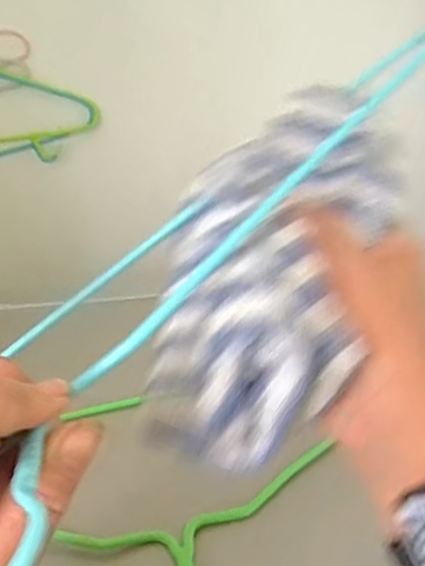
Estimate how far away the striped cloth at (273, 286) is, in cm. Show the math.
Edges: (321, 84), (225, 470)
True size: about 17.6 cm
Size in pixels = sqrt((321 - 225)^2 + (470 - 84)^2) = 398 px
Focal length: about 670 px
Distance from the camera = focal length * true size / size in pixels = 670 * 17.6 / 398 = 29.6 cm
